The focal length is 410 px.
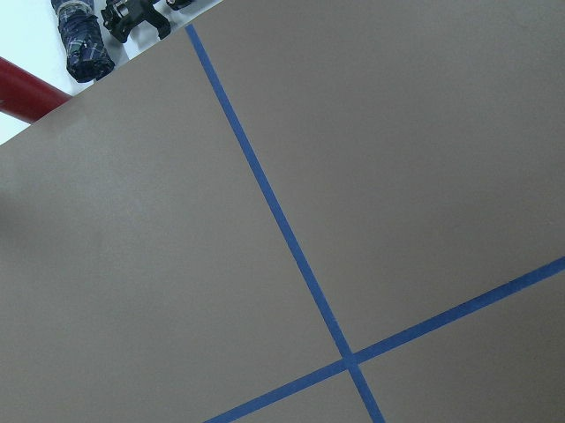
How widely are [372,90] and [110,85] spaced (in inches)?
11.82

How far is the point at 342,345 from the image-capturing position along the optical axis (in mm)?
375

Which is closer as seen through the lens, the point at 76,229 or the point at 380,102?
the point at 380,102

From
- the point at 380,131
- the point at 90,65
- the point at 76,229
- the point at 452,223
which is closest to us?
the point at 452,223

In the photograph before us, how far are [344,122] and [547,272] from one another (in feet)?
0.726

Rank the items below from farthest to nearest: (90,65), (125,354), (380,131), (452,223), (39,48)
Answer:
(39,48) → (90,65) → (125,354) → (380,131) → (452,223)

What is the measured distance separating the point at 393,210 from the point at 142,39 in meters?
0.449

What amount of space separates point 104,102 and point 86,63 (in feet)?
0.418

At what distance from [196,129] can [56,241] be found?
208 millimetres

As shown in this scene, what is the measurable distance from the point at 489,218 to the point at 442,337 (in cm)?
11.1

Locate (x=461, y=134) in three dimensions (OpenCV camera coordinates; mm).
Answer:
(163, -73, 375)

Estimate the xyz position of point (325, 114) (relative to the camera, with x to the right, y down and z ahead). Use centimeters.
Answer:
(4.2, -10.0, 41.0)

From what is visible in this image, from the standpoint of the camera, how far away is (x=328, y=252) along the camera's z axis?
1.280ft

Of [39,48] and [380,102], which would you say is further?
[39,48]

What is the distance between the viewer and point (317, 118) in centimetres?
41.1

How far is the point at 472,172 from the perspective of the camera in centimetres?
36.8

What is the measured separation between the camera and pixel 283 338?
39.0cm

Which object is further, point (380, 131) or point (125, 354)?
point (125, 354)

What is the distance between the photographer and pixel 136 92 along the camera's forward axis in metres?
0.469

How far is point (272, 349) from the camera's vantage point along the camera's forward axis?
0.391 metres

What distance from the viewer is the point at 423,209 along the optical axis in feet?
1.229

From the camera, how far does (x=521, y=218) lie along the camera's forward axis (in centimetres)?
35.3

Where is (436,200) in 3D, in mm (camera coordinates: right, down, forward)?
(139, -12, 373)
